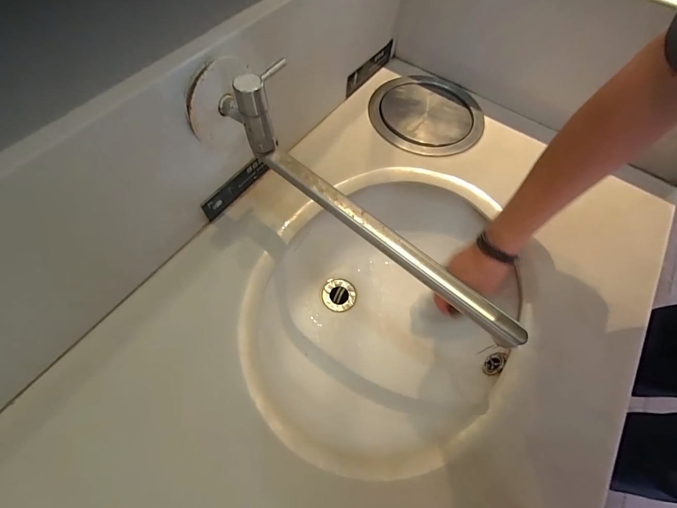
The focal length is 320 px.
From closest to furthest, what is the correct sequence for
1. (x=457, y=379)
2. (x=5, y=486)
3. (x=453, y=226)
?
(x=5, y=486)
(x=457, y=379)
(x=453, y=226)

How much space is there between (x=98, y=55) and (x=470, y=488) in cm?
70.8

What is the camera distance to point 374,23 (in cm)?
51.9

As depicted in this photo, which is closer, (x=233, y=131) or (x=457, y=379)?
(x=233, y=131)

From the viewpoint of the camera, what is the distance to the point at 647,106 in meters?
0.283

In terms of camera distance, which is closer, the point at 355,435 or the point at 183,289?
the point at 355,435

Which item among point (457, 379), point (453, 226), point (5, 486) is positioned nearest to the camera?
point (5, 486)

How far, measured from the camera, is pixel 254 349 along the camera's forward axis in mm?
422

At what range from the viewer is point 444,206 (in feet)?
1.648

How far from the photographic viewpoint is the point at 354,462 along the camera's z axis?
33.8 cm

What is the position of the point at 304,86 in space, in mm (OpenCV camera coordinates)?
(-51, -251, 484)

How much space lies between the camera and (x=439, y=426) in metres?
0.379

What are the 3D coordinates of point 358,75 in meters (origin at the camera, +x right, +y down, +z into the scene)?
(0.035, -0.310, 0.562)

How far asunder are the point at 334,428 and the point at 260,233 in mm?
265

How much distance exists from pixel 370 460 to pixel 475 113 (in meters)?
0.556

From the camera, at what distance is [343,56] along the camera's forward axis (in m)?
0.498

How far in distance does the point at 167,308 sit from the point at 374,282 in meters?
0.322

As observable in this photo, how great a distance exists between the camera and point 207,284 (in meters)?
0.424

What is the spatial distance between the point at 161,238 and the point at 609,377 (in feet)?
1.844

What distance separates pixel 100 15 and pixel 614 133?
24.02 inches

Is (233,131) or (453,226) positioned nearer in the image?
(233,131)

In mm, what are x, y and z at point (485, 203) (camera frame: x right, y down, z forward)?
(224, -78, 494)

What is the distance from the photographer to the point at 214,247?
0.431 m
